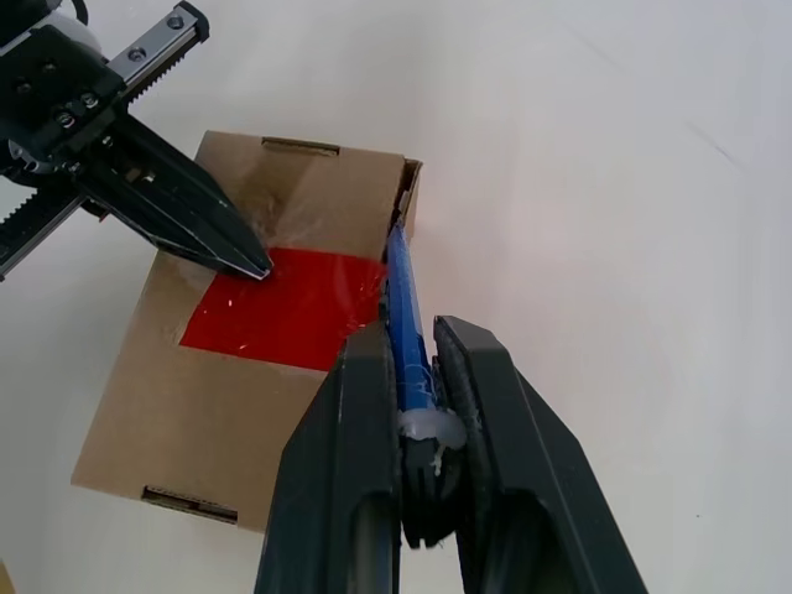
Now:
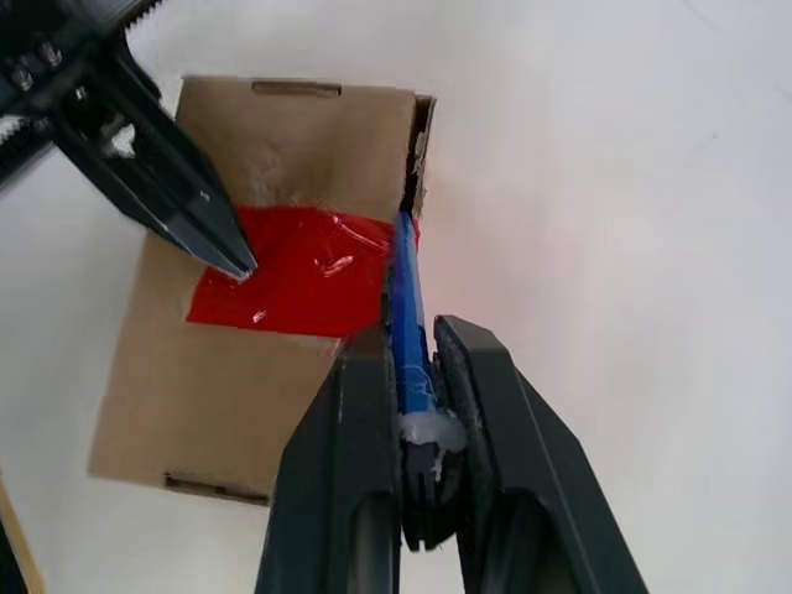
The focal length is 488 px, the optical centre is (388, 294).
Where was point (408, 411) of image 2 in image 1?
on the gripper
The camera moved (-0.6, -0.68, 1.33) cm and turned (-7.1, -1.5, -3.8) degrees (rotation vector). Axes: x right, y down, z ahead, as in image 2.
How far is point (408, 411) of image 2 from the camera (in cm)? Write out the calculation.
Same point in image 1: it moves with the camera, so can't triangulate
Depth ≈ 6.9 cm
